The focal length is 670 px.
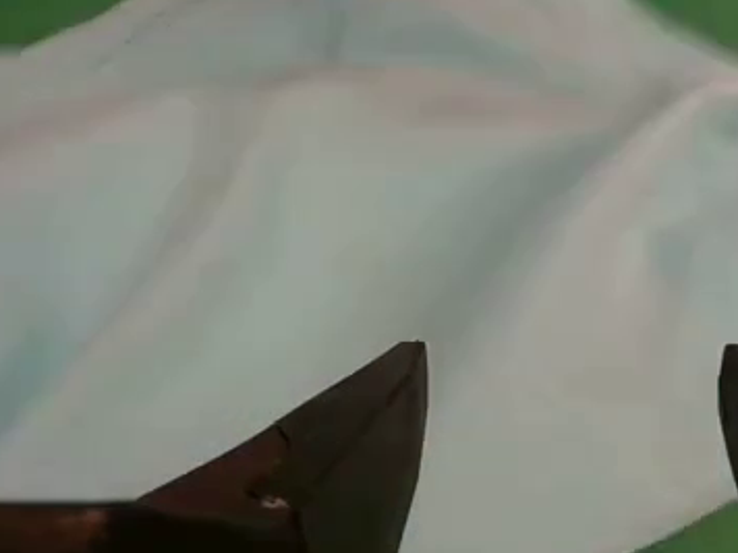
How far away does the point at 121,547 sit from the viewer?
40mm

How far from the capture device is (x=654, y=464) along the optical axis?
18.8cm

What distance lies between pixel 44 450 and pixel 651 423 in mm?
171

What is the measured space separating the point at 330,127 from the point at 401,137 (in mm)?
23

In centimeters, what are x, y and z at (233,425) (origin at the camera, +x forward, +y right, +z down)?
(20.7, -3.8, 4.3)

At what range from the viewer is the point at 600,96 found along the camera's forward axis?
0.257m

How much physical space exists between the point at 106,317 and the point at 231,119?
7.1 cm

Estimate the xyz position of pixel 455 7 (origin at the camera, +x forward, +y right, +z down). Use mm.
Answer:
(282, 37, -115)

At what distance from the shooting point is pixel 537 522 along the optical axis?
18.6 centimetres

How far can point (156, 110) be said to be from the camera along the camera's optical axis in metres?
0.226

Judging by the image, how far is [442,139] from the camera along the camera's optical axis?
0.750 ft

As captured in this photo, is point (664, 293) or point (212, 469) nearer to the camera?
point (212, 469)

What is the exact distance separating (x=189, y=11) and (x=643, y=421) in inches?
8.80

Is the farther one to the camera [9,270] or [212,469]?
[9,270]

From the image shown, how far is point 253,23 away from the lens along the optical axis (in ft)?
0.885

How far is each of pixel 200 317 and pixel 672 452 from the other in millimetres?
147

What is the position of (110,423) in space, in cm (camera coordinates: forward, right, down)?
(20.4, -7.1, 4.1)

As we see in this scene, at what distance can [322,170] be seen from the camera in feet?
0.735

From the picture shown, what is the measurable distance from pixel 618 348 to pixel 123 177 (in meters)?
0.161

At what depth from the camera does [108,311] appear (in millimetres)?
213

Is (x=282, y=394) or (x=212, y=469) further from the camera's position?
(x=282, y=394)
